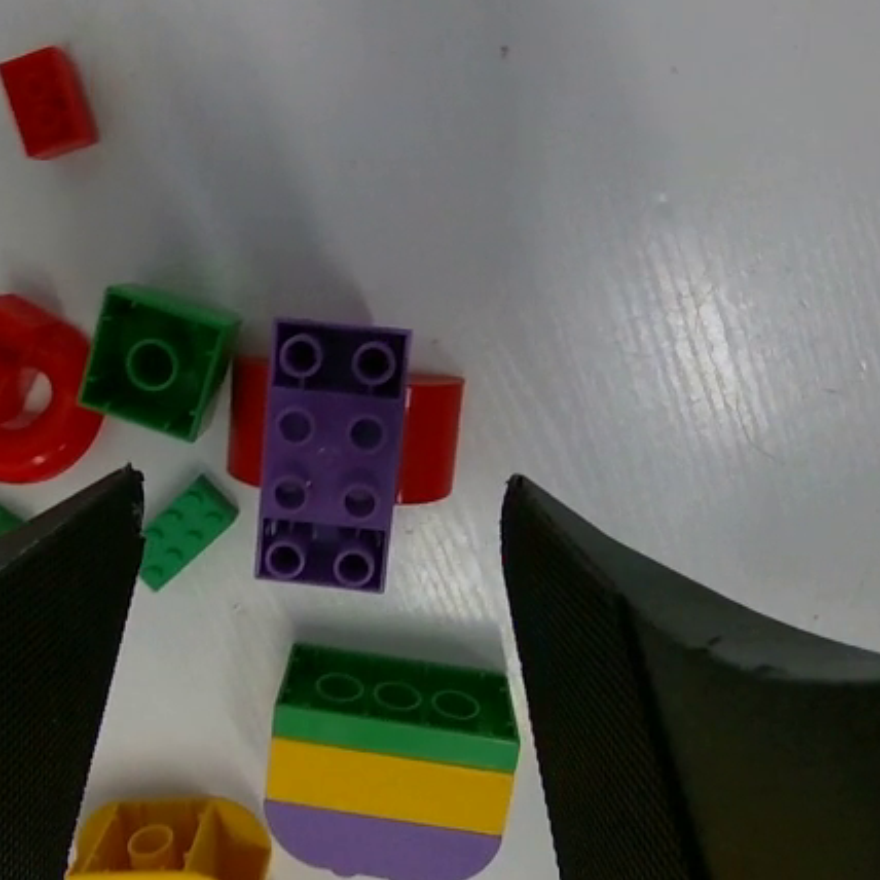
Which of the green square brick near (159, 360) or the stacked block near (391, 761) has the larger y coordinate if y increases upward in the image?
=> the green square brick
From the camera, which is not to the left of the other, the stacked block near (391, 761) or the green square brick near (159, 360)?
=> the stacked block
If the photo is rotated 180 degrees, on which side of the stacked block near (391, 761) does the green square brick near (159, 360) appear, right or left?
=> right
